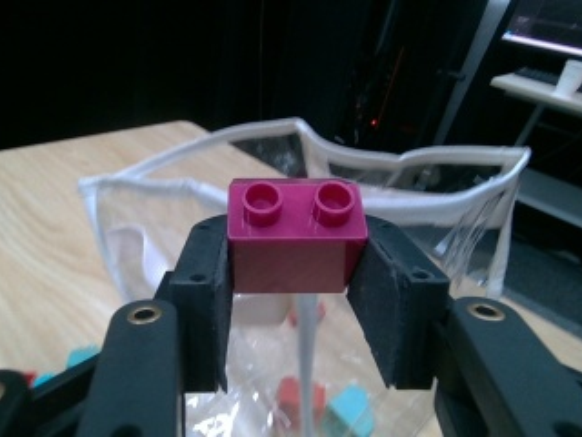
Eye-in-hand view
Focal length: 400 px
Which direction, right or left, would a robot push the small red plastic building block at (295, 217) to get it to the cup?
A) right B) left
A)
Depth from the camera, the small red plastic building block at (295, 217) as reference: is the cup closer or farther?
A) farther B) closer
A)
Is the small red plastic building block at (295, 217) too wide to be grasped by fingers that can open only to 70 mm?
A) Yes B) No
B)
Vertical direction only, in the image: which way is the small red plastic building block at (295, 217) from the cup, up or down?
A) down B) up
A)
